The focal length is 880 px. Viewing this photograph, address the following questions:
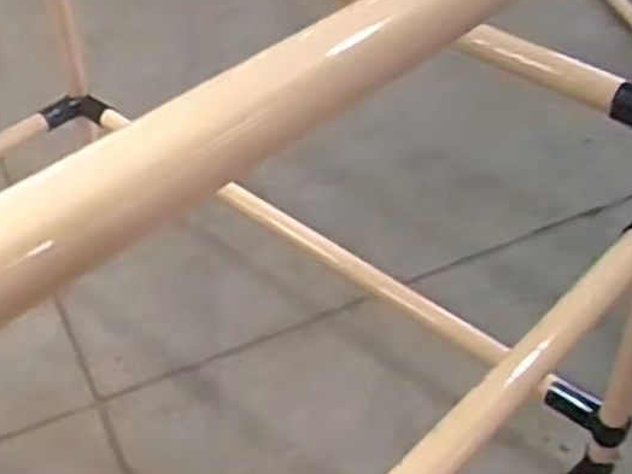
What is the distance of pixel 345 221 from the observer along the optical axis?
1.653m

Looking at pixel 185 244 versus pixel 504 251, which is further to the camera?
pixel 504 251

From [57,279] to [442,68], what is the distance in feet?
5.610

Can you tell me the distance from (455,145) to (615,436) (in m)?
0.919

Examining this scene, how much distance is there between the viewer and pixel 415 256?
1534 millimetres

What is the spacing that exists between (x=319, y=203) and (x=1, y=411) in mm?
632

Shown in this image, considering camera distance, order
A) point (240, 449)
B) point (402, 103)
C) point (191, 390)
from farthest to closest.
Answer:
point (402, 103)
point (191, 390)
point (240, 449)

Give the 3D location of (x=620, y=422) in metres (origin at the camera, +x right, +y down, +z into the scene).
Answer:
(0.330, 0.201, 0.949)

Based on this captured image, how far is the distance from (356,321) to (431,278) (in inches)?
10.20

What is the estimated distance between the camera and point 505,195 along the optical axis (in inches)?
65.37

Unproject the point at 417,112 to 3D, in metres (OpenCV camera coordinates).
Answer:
(0.217, -0.264, 1.877)

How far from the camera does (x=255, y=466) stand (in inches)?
42.79

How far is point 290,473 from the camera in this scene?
1055 mm

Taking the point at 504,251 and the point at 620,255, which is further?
the point at 504,251

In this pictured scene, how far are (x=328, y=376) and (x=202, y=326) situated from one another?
20.5 cm

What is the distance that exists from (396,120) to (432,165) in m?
0.166

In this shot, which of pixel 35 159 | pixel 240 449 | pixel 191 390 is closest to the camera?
pixel 240 449

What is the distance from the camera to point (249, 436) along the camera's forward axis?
3.734 feet

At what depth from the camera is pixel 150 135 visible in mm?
236

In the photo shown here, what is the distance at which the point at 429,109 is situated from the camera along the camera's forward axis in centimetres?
186.8

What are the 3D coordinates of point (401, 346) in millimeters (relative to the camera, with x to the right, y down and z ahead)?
(119, 153, 1231)

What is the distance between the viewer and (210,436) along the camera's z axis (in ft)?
3.778

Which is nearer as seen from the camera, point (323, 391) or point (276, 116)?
point (276, 116)
